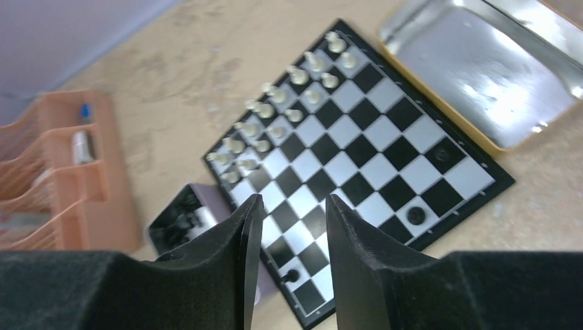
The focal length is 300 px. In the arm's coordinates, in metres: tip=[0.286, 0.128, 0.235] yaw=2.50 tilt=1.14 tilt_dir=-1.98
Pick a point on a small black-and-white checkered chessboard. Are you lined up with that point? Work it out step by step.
Small black-and-white checkered chessboard: at (375, 149)
Going straight down, the gripper lands at: (379, 215)
Offset right in the image ≈ -0.001 m
Offset up in the image ≈ 0.075 m
Image right, in the arm's axes = (cos(yaw), sin(yaw)) = (cos(2.50), sin(2.50)) = (-0.801, 0.598)
Image up, in the arm's axes = (-sin(yaw), cos(yaw)) = (-0.598, -0.801)
Move = offset right × image right + offset up × image up = -0.001 × (-0.801, 0.598) + 0.075 × (-0.598, -0.801) = (-0.044, -0.061) m
New position = tip + move = (0.286, 0.128) + (-0.044, -0.061) = (0.242, 0.067) m
Length of the move = √((-0.044)² + (-0.061)²) = 0.075 m
Lined up (within 0.02 m)? 0.075 ≥ 0.02, so no
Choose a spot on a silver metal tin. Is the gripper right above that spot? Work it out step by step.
Silver metal tin: at (494, 56)
Going straight down, the gripper lands at: (379, 215)
Offset right in the image ≈ 0.128 m
Offset up in the image ≈ 0.165 m
Image right, in the arm's axes = (cos(yaw), sin(yaw)) = (cos(2.50), sin(2.50)) = (-0.801, 0.598)
Image up, in the arm's axes = (-sin(yaw), cos(yaw)) = (-0.598, -0.801)
Move = offset right × image right + offset up × image up = 0.128 × (-0.801, 0.598) + 0.165 × (-0.598, -0.801) = (-0.201, -0.056) m
New position = tip + move = (0.286, 0.128) + (-0.201, -0.056) = (0.085, 0.072) m
Length of the move = √((-0.201)² + (-0.056)²) = 0.209 m
Lined up (within 0.02 m)? 0.209 ≥ 0.02, so no
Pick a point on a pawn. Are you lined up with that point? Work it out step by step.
Pawn: at (337, 44)
Going straight down, the gripper lands at: (379, 215)
Offset right in the image ≈ -0.039 m
Offset up in the image ≈ 0.213 m
Image right, in the arm's axes = (cos(yaw), sin(yaw)) = (cos(2.50), sin(2.50)) = (-0.801, 0.598)
Image up, in the arm's axes = (-sin(yaw), cos(yaw)) = (-0.598, -0.801)
Move = offset right × image right + offset up × image up = -0.039 × (-0.801, 0.598) + 0.213 × (-0.598, -0.801) = (-0.096, -0.194) m
New position = tip + move = (0.286, 0.128) + (-0.096, -0.194) = (0.190, -0.066) m
Length of the move = √((-0.096)² + (-0.194)²) = 0.216 m
Lined up (within 0.02 m)? 0.216 ≥ 0.02, so no
